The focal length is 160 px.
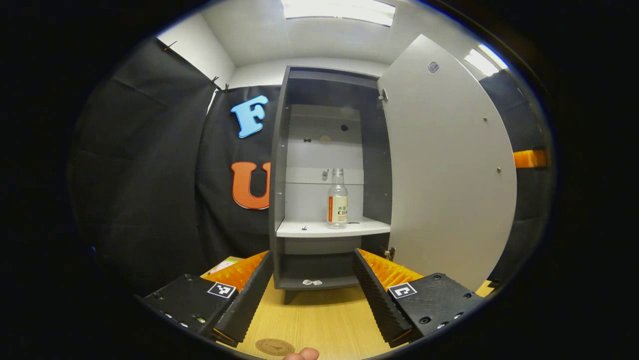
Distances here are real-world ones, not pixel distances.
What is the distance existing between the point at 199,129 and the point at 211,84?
0.444 metres

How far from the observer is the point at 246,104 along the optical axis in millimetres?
928

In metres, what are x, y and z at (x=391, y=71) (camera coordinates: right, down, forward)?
(0.258, -0.432, 0.386)

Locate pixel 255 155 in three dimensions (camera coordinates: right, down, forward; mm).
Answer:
(-365, -169, 882)

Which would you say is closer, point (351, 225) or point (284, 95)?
point (284, 95)

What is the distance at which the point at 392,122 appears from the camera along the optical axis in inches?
17.29

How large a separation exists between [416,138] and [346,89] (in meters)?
0.376

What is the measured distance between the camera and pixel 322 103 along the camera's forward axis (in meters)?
0.692

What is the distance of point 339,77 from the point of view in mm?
480

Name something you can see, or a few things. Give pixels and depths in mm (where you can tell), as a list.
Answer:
- white shelf [332, 228]
- round brown coaster [274, 346]
- cabinet [329, 165]: 700 mm
- bottle [337, 199]: 461 mm
- wooden table [319, 314]

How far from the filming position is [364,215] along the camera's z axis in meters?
0.685

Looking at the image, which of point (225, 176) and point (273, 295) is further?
point (225, 176)

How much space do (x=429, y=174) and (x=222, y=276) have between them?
0.399 meters

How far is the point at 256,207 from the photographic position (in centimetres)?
83.1

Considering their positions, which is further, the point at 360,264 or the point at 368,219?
the point at 368,219

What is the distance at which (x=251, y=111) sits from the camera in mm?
927

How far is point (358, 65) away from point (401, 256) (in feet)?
7.165

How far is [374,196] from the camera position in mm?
580
